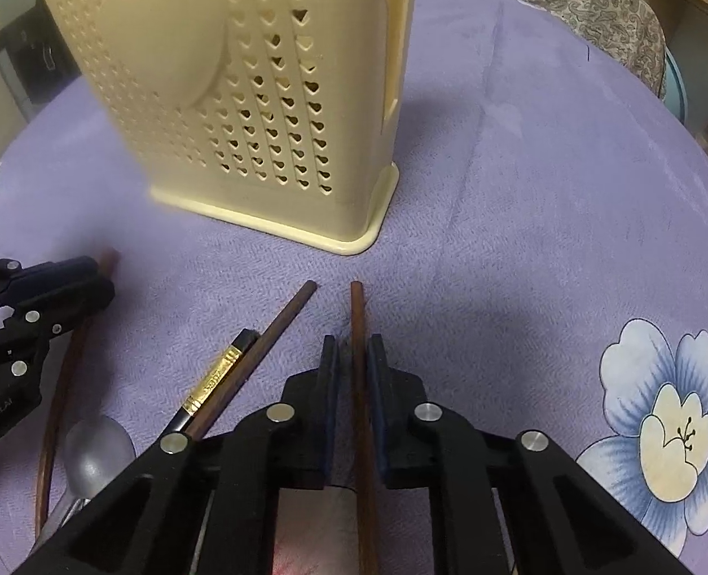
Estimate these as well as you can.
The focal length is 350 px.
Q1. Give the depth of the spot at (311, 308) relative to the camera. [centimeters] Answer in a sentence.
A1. The distance from the camera to the spot at (311, 308) is 13.9 centimeters.

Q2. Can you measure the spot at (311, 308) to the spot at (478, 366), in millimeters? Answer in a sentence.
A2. distance from the spot at (311, 308) to the spot at (478, 366) is roughly 70 millimeters

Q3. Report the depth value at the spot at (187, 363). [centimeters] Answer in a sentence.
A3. The range from the camera to the spot at (187, 363) is 12.9 centimeters.

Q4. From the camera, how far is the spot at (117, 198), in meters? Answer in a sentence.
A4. The camera is separated from the spot at (117, 198) by 0.171 meters.

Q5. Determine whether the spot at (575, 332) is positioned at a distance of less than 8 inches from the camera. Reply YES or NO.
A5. YES

